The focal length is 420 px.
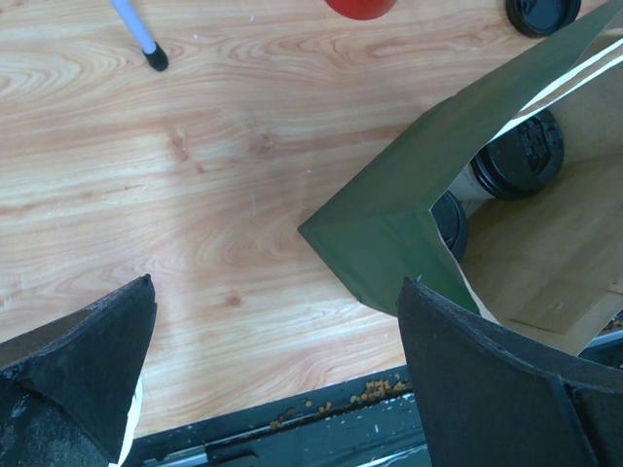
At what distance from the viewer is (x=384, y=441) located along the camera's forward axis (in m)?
0.48

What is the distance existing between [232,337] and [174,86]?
10.57 inches

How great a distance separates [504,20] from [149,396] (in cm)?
60.0

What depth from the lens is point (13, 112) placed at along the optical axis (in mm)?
384

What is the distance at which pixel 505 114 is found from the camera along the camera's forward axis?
234mm

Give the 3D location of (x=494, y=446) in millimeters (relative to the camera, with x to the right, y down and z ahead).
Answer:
(36, 43, 86)

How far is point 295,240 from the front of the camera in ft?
1.50

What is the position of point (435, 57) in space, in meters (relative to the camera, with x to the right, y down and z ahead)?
(0.145, -0.208, 0.509)

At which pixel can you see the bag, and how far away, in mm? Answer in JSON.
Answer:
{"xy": [381, 219], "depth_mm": 256}

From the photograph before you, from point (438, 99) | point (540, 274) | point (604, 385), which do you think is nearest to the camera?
point (604, 385)

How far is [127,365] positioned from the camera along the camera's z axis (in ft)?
0.38

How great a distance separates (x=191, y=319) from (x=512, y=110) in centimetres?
34.0

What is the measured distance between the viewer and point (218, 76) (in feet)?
1.44

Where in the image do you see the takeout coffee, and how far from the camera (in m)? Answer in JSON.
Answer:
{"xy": [525, 154], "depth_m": 0.365}

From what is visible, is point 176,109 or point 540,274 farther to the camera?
point 176,109

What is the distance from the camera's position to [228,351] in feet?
1.43

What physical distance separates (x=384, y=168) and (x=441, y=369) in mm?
279

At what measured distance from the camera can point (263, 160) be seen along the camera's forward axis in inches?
17.72

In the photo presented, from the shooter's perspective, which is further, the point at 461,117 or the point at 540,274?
the point at 461,117
